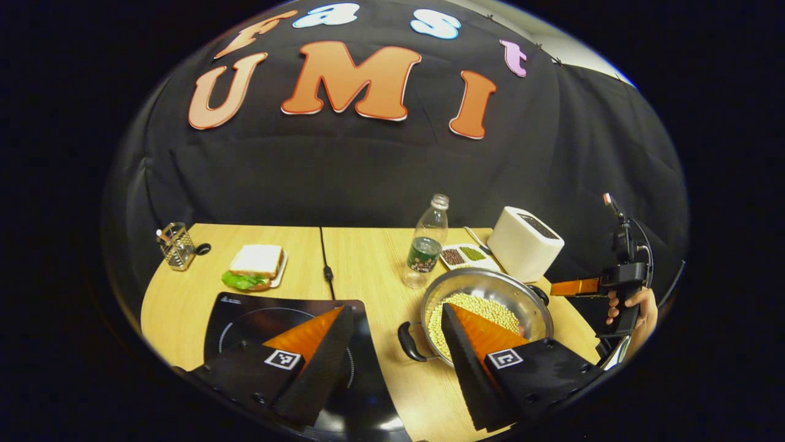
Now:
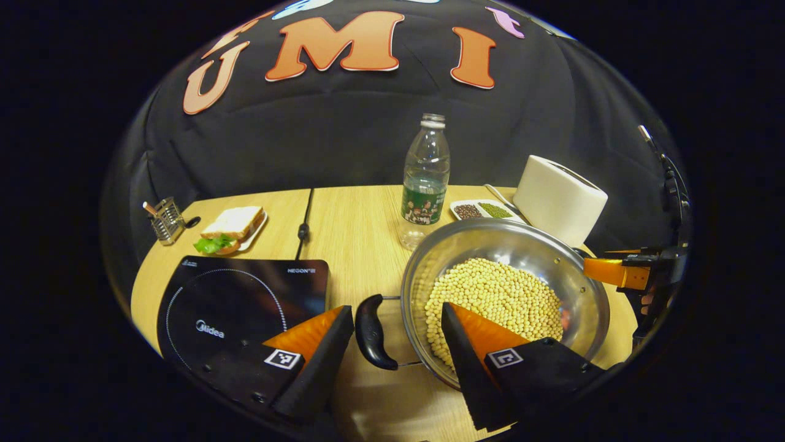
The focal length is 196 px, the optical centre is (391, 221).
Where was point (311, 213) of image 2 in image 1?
[326, 253]
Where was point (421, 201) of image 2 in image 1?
[425, 258]
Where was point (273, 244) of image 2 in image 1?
[300, 282]
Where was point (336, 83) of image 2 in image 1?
[349, 127]
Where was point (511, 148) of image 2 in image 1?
[488, 193]
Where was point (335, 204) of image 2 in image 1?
[344, 245]
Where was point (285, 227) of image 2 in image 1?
[306, 266]
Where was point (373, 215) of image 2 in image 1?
[378, 258]
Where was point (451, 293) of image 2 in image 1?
hidden
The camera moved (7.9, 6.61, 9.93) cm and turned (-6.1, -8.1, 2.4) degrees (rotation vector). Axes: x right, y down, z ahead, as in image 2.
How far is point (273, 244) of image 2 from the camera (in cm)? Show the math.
Same point in image 1: (300, 282)
Lens distortion: too large to triangulate
Depth ≈ 30.7 cm
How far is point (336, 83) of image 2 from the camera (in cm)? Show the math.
Same point in image 1: (349, 127)
Lens distortion: too large to triangulate
Depth ≈ 37.5 cm
